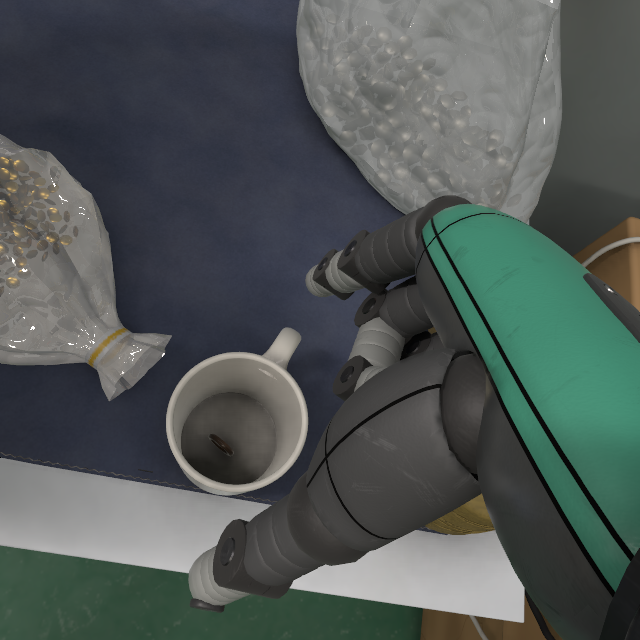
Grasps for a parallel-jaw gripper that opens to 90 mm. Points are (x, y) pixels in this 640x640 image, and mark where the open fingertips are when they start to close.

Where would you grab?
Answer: [[94, 337], [128, 366]]

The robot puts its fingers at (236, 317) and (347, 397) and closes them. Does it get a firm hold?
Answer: No

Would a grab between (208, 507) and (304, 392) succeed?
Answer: Yes

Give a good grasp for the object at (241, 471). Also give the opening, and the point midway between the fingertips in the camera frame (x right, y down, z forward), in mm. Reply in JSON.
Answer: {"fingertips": [[178, 403], [276, 481]], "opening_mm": 90, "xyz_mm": [-67, 88, 398]}

